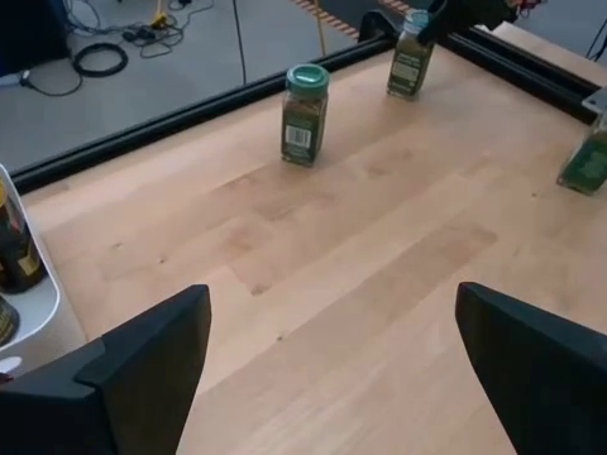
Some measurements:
> Check whether the green-lidded spice jar near (302, 114) measures more than 3 cm from side to side. Reply YES or NO.
YES
> If you measured the green-lidded spice jar near (302, 114) with a tape, what would you get along its longest side? Tell me briefly.
Around 11.0 cm, longest side.
